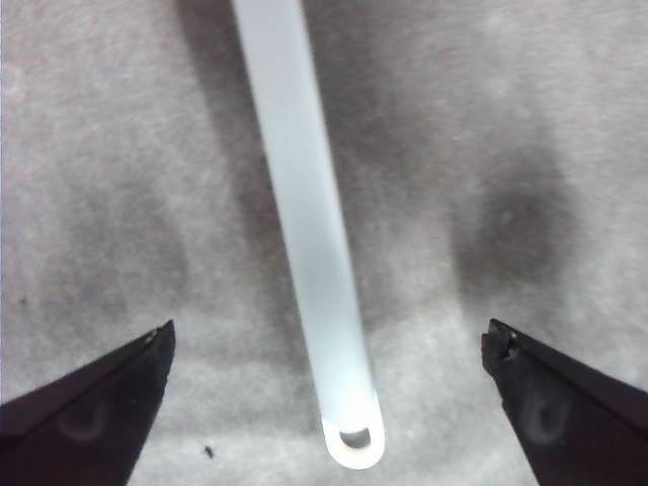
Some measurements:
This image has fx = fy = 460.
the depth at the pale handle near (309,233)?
Around 14.6 cm.
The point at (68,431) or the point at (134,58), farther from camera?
Farther: the point at (134,58)
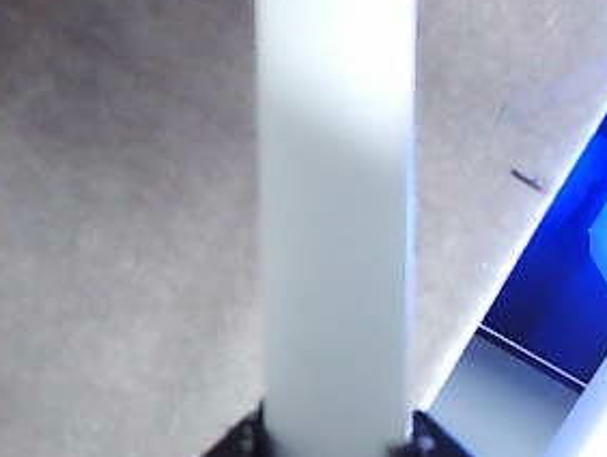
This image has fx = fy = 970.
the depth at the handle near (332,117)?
Around 10.7 cm.
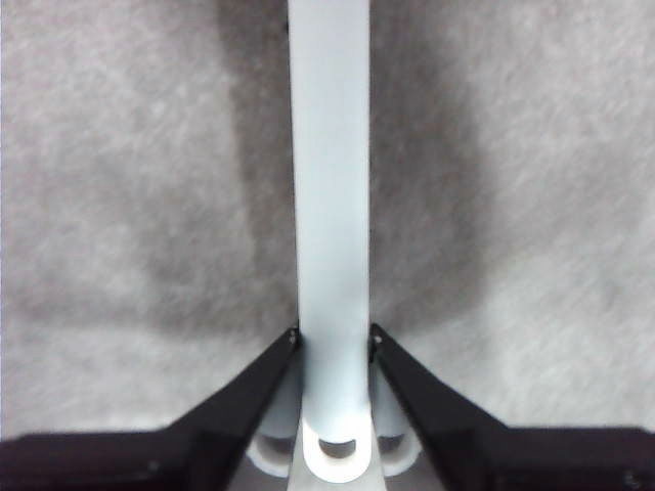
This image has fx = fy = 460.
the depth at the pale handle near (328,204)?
Around 10.7 cm.
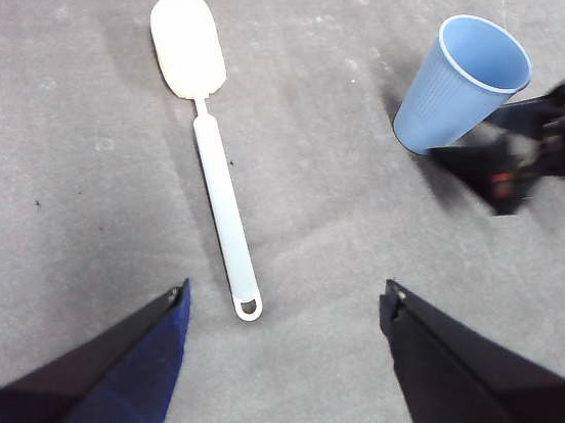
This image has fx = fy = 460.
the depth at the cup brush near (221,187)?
Around 35.1 cm.
